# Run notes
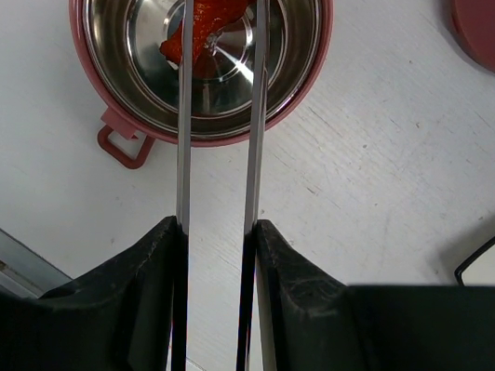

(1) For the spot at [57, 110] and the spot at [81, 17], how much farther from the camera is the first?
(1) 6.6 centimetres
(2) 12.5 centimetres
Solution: 1
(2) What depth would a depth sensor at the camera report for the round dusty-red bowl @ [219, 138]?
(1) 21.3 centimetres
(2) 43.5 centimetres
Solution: 1
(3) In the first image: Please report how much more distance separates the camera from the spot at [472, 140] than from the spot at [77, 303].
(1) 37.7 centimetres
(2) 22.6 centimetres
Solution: 2
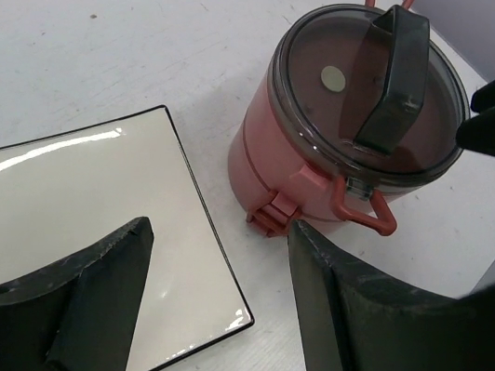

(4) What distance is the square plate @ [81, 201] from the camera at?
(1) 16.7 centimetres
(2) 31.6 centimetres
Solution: 2
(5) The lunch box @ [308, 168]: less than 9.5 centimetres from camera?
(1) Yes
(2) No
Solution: 2
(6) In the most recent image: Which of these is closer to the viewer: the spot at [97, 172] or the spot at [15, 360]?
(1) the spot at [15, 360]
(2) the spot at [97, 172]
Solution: 1
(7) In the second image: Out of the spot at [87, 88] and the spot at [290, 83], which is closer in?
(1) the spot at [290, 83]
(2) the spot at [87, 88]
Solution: 1
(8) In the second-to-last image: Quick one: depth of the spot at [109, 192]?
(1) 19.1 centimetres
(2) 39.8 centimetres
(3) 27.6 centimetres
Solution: 3
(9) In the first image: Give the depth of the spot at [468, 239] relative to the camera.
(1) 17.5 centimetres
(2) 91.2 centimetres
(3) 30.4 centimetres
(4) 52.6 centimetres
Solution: 3
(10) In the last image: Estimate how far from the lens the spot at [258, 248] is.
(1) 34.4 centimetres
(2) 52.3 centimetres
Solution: 1
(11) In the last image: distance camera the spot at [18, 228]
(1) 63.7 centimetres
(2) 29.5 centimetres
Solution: 2
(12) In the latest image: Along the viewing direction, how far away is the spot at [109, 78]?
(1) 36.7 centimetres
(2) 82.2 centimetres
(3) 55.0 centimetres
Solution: 1
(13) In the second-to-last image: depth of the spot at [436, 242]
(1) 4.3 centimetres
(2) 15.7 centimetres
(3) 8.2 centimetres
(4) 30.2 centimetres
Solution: 4
